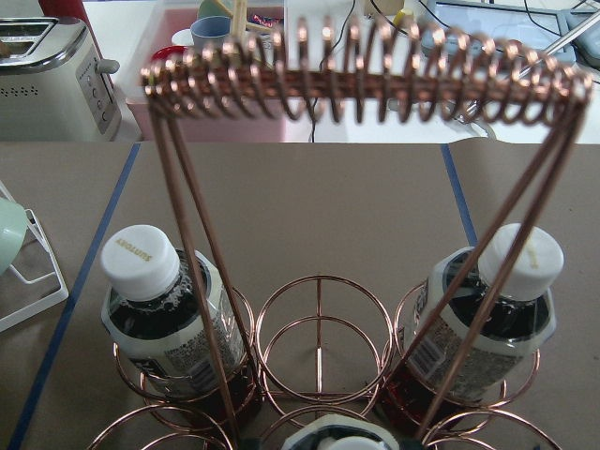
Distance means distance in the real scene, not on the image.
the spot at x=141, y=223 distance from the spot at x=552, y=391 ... 42.5 centimetres.
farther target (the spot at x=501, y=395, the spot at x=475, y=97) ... The spot at x=501, y=395.
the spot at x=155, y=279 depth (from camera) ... 18.6 centimetres.
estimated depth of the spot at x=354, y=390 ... 36.0 centimetres.
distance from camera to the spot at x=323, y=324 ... 39.9 centimetres.
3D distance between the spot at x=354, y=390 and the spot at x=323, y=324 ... 6.4 centimetres.
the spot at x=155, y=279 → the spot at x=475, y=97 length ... 14.7 centimetres.
